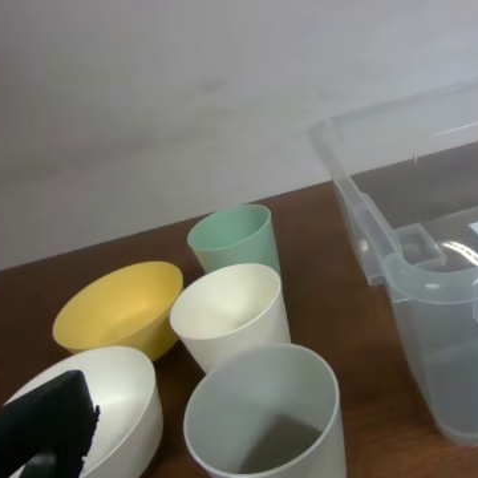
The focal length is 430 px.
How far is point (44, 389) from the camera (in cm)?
8.1
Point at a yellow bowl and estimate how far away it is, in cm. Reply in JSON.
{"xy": [113, 314], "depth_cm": 42.9}
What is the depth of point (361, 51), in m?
0.548
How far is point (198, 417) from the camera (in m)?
0.211
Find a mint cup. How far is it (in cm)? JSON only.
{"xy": [246, 244], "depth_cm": 34.4}
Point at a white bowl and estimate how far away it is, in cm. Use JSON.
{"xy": [117, 367], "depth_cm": 32.6}
